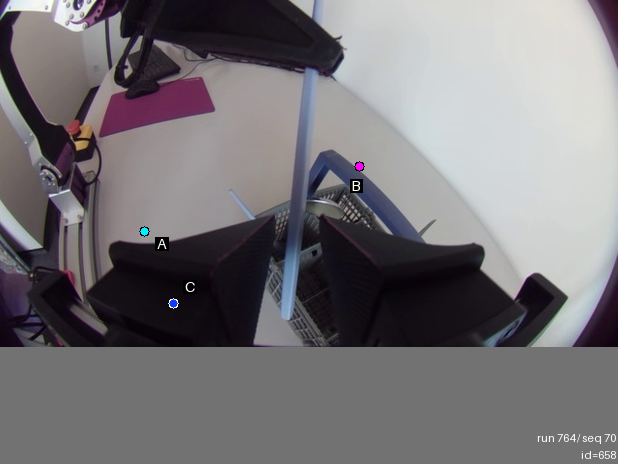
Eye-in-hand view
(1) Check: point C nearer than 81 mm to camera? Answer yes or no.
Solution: Yes
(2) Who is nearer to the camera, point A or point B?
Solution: Point A
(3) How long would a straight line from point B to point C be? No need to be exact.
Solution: Roughly 535 mm
